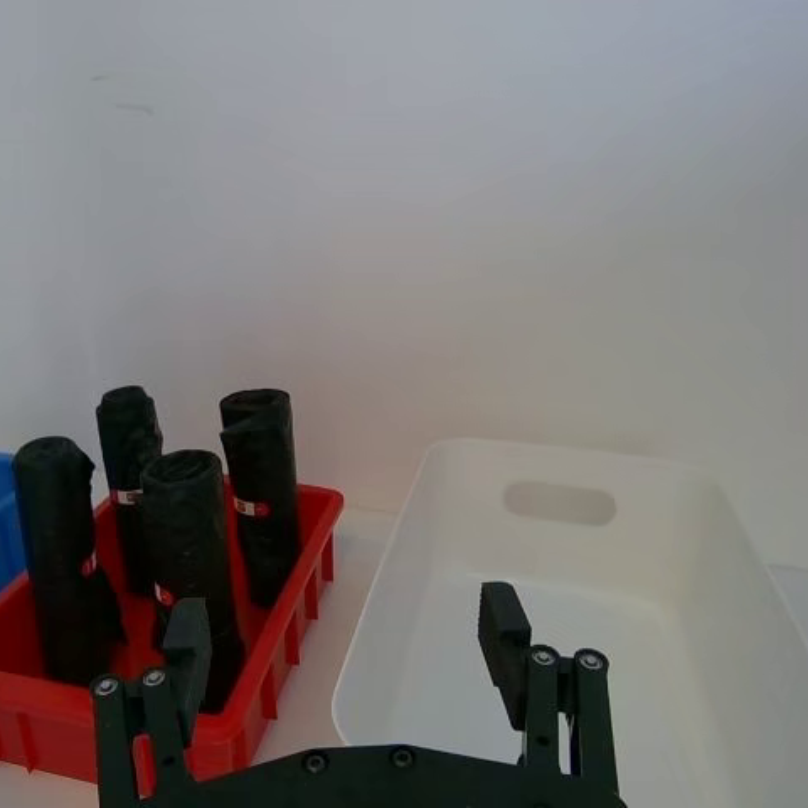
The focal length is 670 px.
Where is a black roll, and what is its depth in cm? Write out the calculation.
Pixel: (79, 618)
Edges: (28, 568), (94, 556)
Apparent size = √((94 - 28)² + (568 - 556)²) = 67 px
Actual size ≈ 3.7 cm
Depth = focal length · actual size / apparent size = 670 · 3.7 / 67 = 37.0 cm
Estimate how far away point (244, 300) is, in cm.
57.3
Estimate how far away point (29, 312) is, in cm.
63.7
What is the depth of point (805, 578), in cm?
52.1
